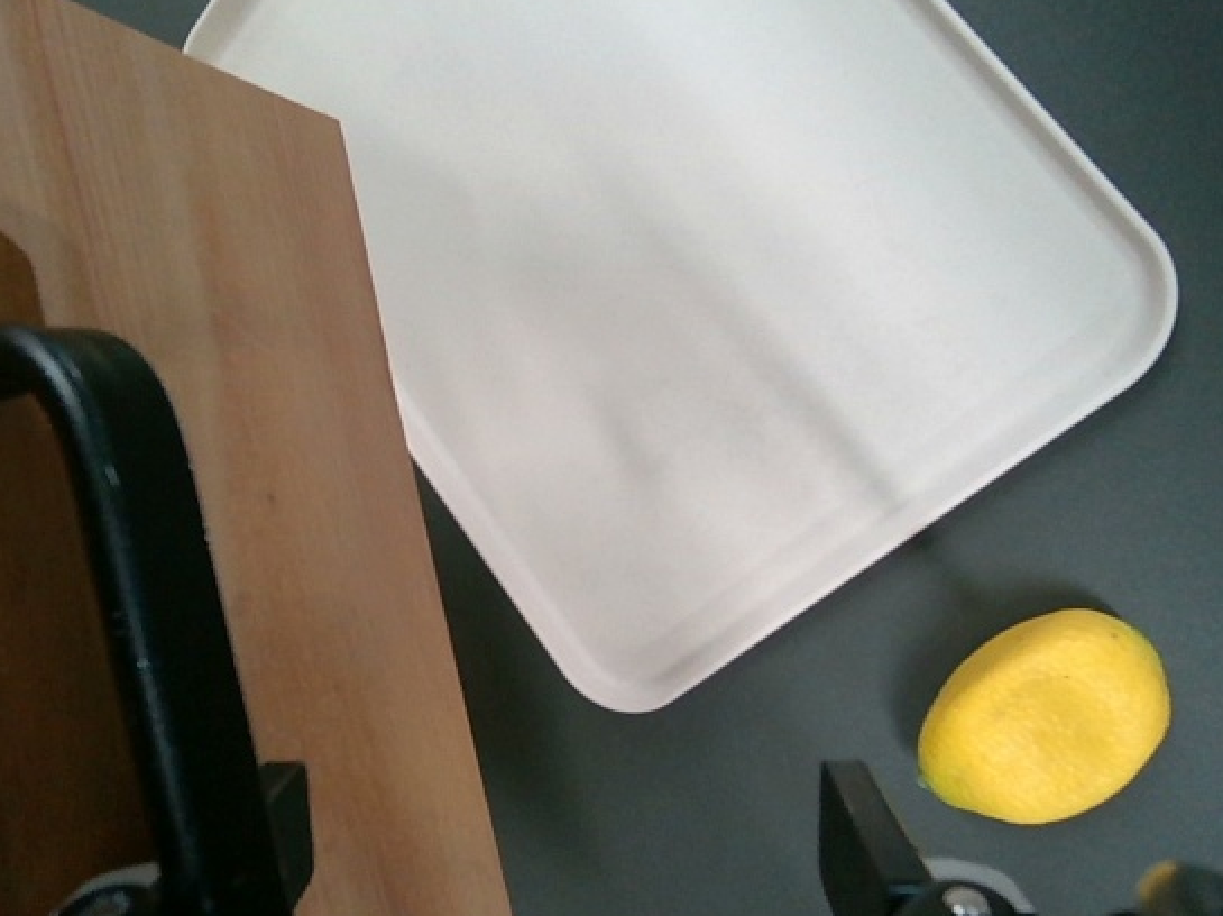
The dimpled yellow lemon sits 270 mm from the camera.
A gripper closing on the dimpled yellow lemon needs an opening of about 81 mm.
